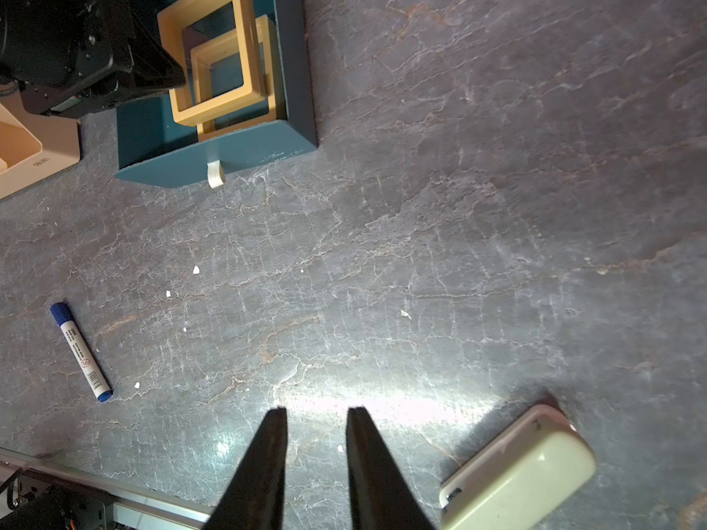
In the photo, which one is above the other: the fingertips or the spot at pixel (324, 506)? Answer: the fingertips
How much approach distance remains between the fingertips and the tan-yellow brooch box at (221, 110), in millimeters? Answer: around 223mm
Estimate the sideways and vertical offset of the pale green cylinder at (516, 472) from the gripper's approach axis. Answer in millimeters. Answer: right: 123mm, down: 103mm
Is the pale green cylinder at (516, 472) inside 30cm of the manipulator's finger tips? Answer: yes
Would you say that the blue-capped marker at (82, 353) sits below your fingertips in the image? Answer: no
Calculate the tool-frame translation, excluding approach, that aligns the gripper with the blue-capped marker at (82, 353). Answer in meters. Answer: left: 0.296m, down: 0.191m
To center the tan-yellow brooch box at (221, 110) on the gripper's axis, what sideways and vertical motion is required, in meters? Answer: left: 0.080m, up: 0.075m
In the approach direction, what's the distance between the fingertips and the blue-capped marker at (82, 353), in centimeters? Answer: around 22.8cm
